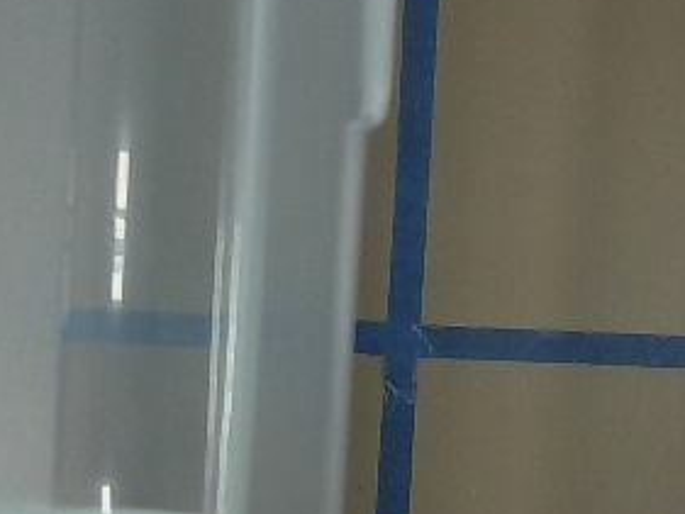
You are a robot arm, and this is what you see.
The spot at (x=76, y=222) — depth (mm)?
331 mm
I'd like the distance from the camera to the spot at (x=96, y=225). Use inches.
13.0 in
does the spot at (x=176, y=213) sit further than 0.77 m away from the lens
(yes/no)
no
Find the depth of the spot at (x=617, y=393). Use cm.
33.5 cm
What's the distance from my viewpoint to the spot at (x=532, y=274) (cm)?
33.0 cm
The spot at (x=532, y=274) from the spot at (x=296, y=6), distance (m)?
0.103 m
